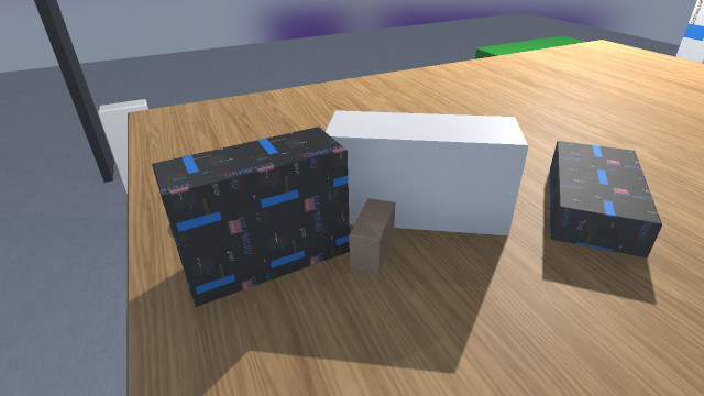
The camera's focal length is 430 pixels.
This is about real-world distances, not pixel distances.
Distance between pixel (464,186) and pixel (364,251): 10.1 cm
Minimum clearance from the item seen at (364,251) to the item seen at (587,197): 13.4 cm
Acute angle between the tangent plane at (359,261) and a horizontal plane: 90°
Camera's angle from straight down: 57°
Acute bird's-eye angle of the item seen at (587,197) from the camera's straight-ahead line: 22°
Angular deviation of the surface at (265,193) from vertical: 0°
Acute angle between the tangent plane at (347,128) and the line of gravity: 90°
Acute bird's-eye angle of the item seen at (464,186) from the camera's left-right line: 8°
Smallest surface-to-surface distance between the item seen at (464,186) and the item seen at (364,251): 0.5 cm
